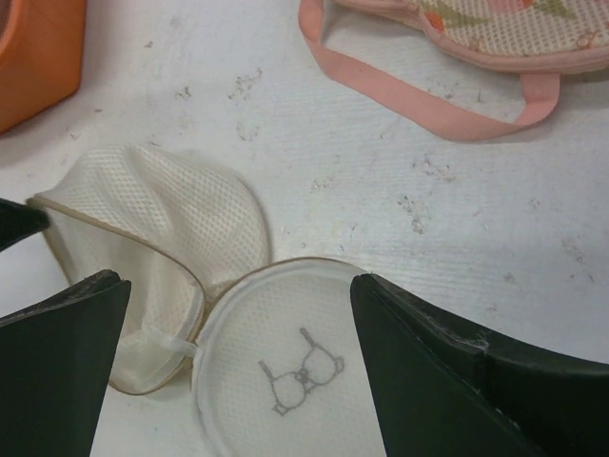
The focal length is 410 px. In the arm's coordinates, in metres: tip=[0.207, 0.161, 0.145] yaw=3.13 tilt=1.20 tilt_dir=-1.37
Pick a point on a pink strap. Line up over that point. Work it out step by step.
Pink strap: at (454, 123)
Going straight down, the gripper lands at: (350, 308)
Offset right in the picture ~ 0.078 m
Offset up in the picture ~ 0.113 m
Picture right, in the arm's axes = (cos(yaw), sin(yaw)) = (cos(3.13), sin(3.13)) = (-1.000, 0.012)
Picture up, in the arm's axes = (-sin(yaw), cos(yaw)) = (-0.012, -1.000)
Move = offset right * picture right + offset up * picture up = 0.078 * (-1.000, 0.012) + 0.113 * (-0.012, -1.000) = (-0.079, -0.112) m
Target = tip + move = (0.207, 0.161) + (-0.079, -0.112) = (0.128, 0.049) m
Length of the move = sqrt((-0.079)**2 + (-0.112)**2) = 0.137 m
Lined up to begin with (within 0.02 m)? 0.137 >= 0.02, so no
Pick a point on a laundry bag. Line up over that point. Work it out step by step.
Laundry bag: at (157, 216)
Going straight down, the gripper lands at: (350, 308)
Offset right in the picture ~ -0.124 m
Offset up in the picture ~ 0.069 m
Picture right, in the arm's axes = (cos(yaw), sin(yaw)) = (cos(3.13), sin(3.13)) = (-1.000, 0.012)
Picture up, in the arm's axes = (-sin(yaw), cos(yaw)) = (-0.012, -1.000)
Move = offset right * picture right + offset up * picture up = -0.124 * (-1.000, 0.012) + 0.069 * (-0.012, -1.000) = (0.123, -0.070) m
Target = tip + move = (0.207, 0.161) + (0.123, -0.070) = (0.330, 0.091) m
Length of the move = sqrt(0.123**2 + (-0.070)**2) = 0.142 m
Lined up to begin with (within 0.02 m)? 0.142 >= 0.02, so no
